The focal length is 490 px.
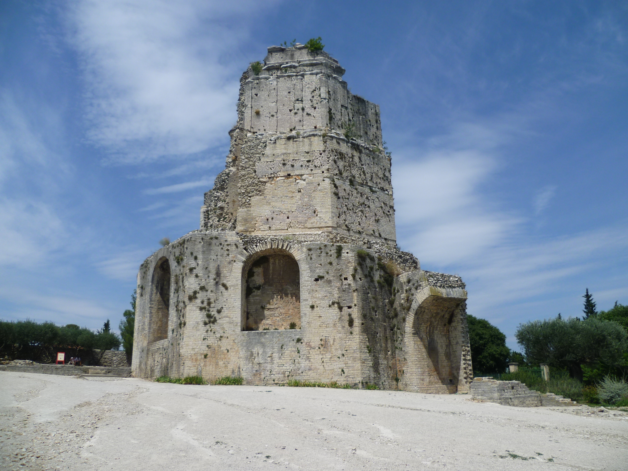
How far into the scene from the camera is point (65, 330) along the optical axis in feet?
113

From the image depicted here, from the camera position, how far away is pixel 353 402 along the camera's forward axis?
11969 mm

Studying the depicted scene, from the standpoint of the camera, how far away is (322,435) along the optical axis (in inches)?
334

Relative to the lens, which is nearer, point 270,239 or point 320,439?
point 320,439

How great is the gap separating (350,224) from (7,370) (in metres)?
14.4

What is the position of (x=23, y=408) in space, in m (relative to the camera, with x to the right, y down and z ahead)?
(-5.80, 3.44, 9.81)

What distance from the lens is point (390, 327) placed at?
17.6 m

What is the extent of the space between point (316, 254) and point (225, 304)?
3.56 m

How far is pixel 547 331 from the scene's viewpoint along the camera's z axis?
24859mm

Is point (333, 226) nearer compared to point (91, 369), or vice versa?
point (333, 226)

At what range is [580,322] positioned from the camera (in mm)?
25094

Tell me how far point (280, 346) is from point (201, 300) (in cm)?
318

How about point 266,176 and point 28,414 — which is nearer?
point 28,414

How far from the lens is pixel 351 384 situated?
15.6 meters

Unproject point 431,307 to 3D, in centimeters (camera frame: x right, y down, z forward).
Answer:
(409, 250, 1719)

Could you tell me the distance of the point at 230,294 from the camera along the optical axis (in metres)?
16.9

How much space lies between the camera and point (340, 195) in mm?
19672

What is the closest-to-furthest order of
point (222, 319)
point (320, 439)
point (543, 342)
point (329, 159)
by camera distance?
point (320, 439) < point (222, 319) < point (329, 159) < point (543, 342)

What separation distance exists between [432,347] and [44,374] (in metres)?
14.1

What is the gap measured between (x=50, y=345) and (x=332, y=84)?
84.3 ft

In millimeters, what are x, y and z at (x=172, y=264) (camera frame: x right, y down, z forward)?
(-5289, 1072, 18406)

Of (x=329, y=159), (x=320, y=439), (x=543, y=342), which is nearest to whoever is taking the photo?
(x=320, y=439)

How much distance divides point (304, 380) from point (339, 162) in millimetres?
8931
